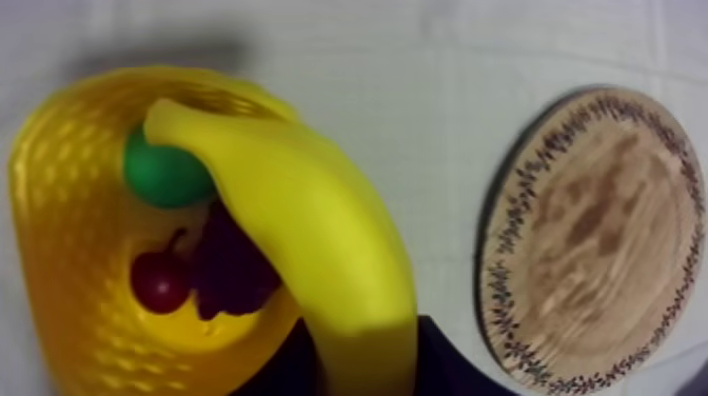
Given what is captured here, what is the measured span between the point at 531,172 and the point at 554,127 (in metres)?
0.046

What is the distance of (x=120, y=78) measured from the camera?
0.610ft

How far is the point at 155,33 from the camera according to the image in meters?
0.281

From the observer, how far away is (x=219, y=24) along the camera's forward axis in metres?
0.288

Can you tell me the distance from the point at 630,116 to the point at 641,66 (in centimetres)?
5.9

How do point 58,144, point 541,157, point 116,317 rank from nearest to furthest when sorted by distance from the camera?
point 58,144
point 116,317
point 541,157

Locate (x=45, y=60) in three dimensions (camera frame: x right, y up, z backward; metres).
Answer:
(-0.274, 0.126, -0.270)

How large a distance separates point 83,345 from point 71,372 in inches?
0.93

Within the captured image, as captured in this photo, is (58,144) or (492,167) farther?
(492,167)

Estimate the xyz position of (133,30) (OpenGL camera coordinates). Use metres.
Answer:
(-0.181, 0.141, -0.278)

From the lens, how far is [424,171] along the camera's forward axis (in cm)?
32.6

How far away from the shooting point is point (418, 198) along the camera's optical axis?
1.080ft

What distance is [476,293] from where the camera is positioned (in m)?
0.344

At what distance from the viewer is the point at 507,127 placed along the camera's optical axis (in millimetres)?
327

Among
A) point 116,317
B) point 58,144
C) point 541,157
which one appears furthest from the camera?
point 541,157

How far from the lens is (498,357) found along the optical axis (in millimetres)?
339

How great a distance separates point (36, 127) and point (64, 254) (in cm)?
8.9

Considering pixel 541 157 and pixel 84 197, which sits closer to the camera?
pixel 84 197

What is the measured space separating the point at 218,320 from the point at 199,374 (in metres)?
0.048

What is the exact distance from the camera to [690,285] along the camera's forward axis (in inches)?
14.92

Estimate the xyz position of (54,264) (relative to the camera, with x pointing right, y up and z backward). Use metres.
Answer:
(-0.195, -0.041, -0.211)

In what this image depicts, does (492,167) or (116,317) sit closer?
(116,317)

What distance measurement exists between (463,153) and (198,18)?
24.2 cm
